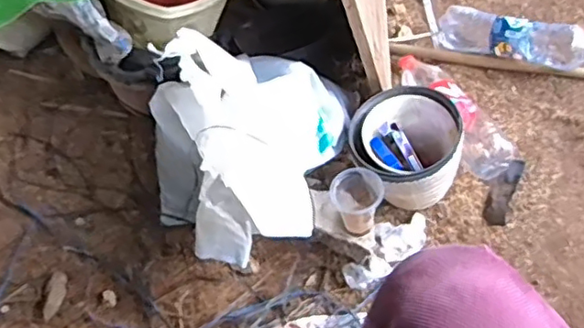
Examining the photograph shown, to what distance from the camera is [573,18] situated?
1.194 metres

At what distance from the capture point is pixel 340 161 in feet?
3.464

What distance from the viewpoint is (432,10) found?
1.297m

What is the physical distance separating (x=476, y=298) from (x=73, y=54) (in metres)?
1.159

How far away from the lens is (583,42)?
1041 mm

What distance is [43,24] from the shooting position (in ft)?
4.230

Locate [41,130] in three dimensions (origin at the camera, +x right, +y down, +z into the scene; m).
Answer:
(-0.446, -0.067, 1.219)

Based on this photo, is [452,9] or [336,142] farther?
[452,9]

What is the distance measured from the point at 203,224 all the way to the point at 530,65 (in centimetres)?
68.1

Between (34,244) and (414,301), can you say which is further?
(34,244)

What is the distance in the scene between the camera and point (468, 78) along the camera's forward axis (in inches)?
45.56

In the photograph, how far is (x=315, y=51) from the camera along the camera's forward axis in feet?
4.052

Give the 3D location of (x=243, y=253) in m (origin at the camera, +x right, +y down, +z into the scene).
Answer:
(-0.063, 0.128, 0.908)

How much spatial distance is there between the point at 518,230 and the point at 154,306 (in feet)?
1.856

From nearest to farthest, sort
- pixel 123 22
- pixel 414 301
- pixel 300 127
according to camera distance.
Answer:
1. pixel 414 301
2. pixel 300 127
3. pixel 123 22

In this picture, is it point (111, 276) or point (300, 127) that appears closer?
point (300, 127)

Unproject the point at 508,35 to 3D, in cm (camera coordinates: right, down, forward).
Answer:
(42.3, -25.3, 109.6)

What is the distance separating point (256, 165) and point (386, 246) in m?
0.264

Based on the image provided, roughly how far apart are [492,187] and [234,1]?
668 mm

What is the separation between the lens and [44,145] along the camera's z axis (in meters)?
1.195

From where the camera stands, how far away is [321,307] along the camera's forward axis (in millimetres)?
916

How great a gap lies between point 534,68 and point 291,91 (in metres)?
0.521

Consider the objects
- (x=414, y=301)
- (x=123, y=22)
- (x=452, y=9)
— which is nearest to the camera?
(x=414, y=301)
